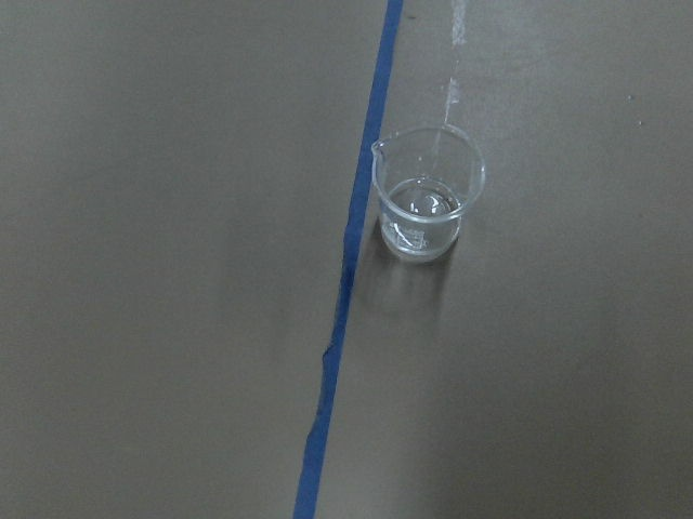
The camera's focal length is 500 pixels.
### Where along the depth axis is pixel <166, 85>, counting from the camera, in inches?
12.5in.

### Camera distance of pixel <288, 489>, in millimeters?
243mm.

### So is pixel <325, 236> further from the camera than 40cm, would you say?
No.

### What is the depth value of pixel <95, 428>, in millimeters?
259mm.

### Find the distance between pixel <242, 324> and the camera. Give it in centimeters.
26.9cm.

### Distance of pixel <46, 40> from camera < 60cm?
Yes.

